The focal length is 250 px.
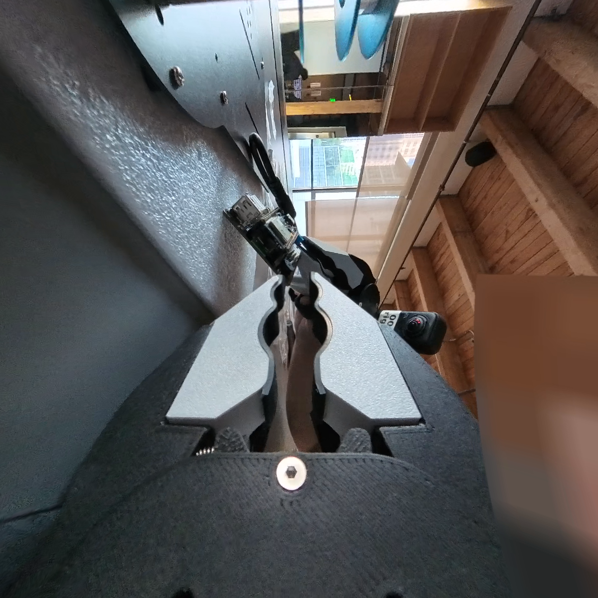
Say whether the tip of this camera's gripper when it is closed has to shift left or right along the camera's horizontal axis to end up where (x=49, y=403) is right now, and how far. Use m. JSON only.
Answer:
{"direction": "left", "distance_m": 0.050}

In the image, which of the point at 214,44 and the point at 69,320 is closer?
the point at 69,320

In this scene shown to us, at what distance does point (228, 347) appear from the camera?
8.5 centimetres

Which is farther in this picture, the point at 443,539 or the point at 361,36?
the point at 361,36

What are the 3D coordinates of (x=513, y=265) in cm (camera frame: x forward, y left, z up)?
(289.6, -247.5, 38.3)

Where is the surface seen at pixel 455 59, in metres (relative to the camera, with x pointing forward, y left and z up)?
(2.552, -1.595, 2.431)

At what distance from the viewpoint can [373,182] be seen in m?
4.002

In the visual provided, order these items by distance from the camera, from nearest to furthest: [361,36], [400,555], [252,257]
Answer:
[400,555] → [361,36] → [252,257]

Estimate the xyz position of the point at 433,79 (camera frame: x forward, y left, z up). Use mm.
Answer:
(2566, -1375, 2247)

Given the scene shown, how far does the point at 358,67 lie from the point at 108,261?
142.84 inches

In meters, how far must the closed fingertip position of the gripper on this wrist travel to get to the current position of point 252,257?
0.089

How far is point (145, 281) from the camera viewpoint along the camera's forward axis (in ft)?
0.268

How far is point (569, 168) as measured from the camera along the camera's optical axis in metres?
2.272

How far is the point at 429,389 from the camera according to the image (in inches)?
2.79

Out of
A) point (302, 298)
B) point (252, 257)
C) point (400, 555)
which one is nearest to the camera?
point (400, 555)

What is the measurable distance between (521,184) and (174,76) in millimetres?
3364

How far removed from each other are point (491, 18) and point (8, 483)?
379.5 cm

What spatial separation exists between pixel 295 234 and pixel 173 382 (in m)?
0.137

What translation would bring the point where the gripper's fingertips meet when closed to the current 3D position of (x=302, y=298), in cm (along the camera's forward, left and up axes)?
(12.5, -0.5, -1.3)

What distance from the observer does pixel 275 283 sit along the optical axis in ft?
0.397

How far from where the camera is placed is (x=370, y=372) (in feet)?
0.248

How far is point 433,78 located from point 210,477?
12.066ft

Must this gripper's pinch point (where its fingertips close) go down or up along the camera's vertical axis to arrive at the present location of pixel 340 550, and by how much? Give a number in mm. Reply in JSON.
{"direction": "down", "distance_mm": 55}

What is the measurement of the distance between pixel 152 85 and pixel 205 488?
11.5cm

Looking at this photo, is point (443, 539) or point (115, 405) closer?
point (443, 539)

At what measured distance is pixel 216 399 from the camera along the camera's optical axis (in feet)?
0.225

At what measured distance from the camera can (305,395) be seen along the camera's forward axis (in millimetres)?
390
